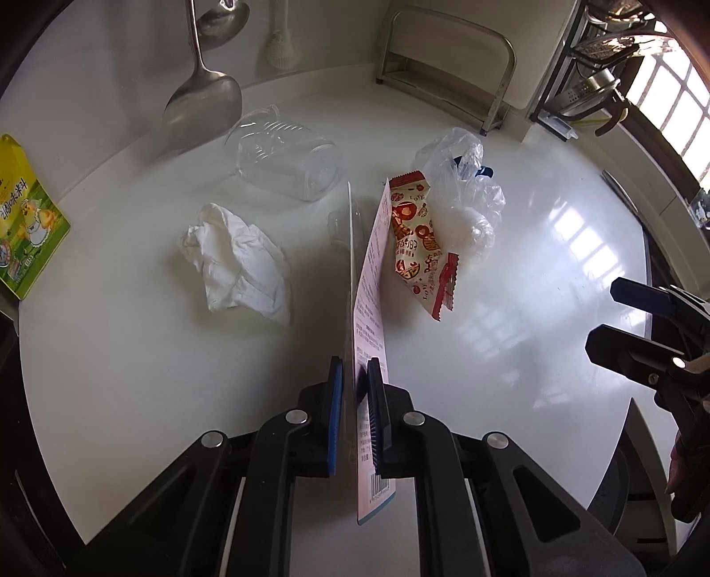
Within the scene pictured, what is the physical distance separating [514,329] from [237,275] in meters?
0.200

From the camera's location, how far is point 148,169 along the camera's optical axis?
229mm

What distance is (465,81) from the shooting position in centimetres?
32.4

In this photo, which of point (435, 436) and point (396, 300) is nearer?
point (435, 436)

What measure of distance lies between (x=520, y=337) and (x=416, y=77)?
46.1 cm

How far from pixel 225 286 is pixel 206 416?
0.264ft

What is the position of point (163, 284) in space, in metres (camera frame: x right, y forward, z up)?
(-0.145, 0.169, 0.009)

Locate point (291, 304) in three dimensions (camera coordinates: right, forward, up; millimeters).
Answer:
(-41, 173, -5)

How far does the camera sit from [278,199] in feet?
0.704

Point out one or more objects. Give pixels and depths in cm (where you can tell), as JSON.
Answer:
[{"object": "red snack wrapper", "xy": [417, 239], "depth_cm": 18.4}, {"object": "see-through cup", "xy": [284, 164]}, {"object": "big white counter", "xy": [132, 355], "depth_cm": 14.2}, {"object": "long pink packet", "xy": [370, 284], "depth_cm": 14.8}, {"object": "white ball", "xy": [475, 231], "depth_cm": 17.4}, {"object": "crumpled tissue", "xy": [234, 262], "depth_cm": 15.4}]

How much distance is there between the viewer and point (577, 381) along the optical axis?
16.6 centimetres

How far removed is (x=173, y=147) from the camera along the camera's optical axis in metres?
0.220

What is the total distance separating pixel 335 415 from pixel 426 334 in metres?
0.107

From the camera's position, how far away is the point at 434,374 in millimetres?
162

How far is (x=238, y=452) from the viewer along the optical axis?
0.068m

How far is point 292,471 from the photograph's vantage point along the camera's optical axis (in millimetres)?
63

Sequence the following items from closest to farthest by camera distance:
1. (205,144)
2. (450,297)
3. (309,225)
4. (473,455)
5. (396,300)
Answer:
(473,455), (450,297), (396,300), (309,225), (205,144)

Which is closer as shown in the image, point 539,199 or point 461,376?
point 461,376
